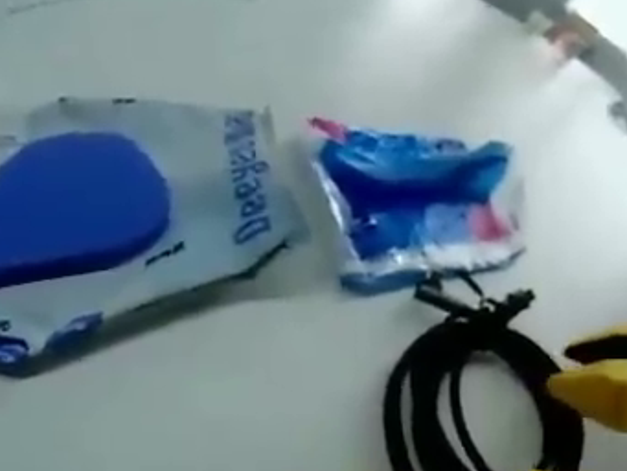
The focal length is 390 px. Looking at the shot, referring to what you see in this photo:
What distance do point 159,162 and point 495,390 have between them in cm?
19.5

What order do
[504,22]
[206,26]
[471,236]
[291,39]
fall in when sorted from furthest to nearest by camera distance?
[504,22], [291,39], [206,26], [471,236]

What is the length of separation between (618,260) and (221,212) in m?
0.349

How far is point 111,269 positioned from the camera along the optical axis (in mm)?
141

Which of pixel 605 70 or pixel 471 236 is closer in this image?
pixel 471 236

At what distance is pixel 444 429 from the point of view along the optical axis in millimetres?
142

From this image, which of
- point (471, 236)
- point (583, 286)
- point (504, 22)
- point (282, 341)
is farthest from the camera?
point (504, 22)

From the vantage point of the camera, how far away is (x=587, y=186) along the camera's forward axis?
1.185 ft

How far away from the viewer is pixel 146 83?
0.225m

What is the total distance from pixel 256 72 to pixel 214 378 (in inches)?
8.35

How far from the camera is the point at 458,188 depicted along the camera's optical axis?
22.0 cm

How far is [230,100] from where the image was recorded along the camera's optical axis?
23.7cm

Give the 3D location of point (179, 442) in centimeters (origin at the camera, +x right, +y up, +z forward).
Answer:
(-5.1, -6.5, 11.5)

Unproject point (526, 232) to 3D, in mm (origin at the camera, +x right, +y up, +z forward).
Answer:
(152, 6, 252)

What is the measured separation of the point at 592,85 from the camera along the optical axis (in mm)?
924

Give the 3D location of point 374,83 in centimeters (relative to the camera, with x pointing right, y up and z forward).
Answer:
(4.3, 12.8, 31.1)

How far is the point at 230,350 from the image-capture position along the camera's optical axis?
5.58 inches

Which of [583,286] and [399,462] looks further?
[583,286]

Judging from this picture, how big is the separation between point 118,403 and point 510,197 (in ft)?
0.882

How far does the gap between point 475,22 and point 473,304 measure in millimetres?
703

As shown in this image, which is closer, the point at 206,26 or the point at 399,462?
the point at 399,462

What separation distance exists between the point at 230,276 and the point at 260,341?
0.089 feet

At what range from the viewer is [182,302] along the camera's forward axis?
0.481ft
